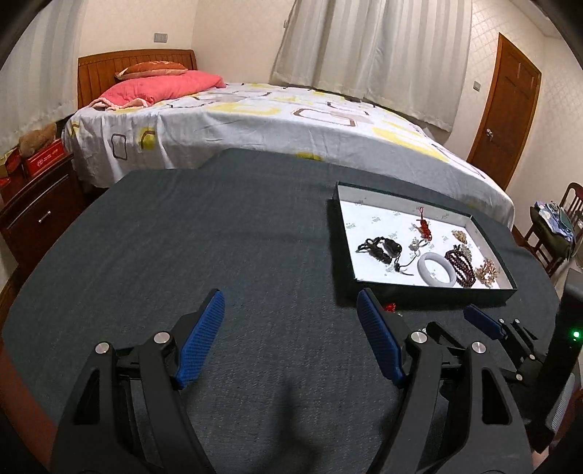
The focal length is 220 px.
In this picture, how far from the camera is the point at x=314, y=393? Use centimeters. about 15.4 centimetres
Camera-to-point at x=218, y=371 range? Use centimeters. about 15.8 centimetres
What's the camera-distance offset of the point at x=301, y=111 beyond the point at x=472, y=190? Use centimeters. about 19.2 centimetres
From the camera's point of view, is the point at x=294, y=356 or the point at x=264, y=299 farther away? the point at x=264, y=299
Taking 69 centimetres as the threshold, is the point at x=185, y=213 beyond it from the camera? no
